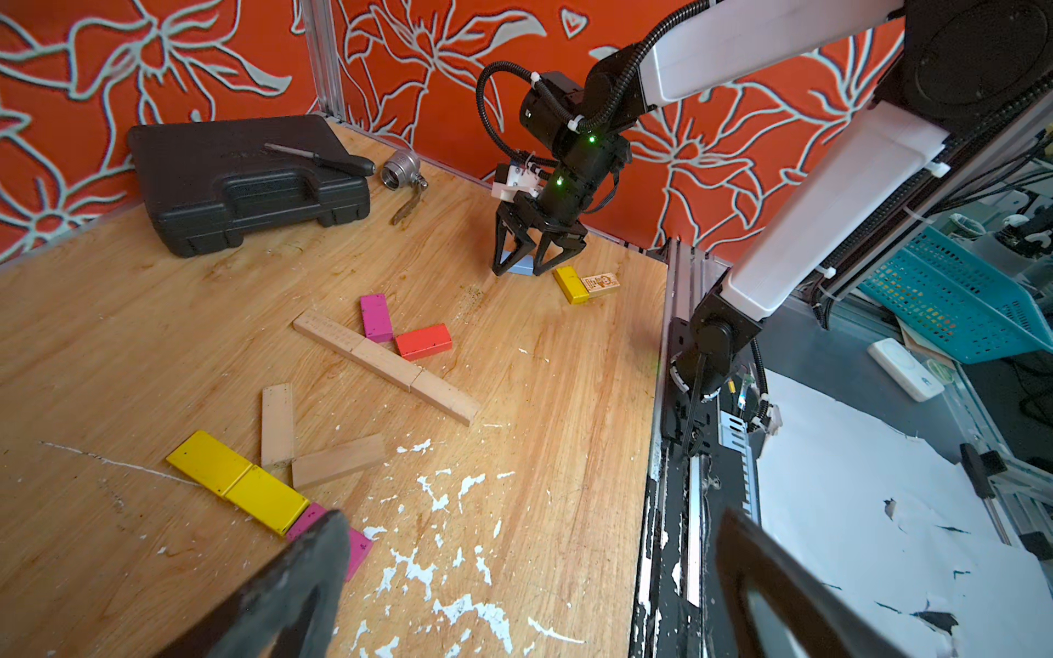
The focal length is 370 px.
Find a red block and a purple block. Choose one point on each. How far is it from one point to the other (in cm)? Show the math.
Red block: at (429, 341), depth ~ 43.7 cm
Purple block: at (374, 302), depth ~ 45.2 cm
Gap in the image plane ~ 8.4 cm
Depth gap = 45.2 - 43.7 = 1.5 cm
Total distance = sqrt(gap in the image plane**2 + depth gap**2) = sqrt(8.4**2 + 1.5**2) = 8.5 cm
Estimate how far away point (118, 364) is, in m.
0.35
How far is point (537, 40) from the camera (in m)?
0.60
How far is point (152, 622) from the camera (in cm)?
25.9
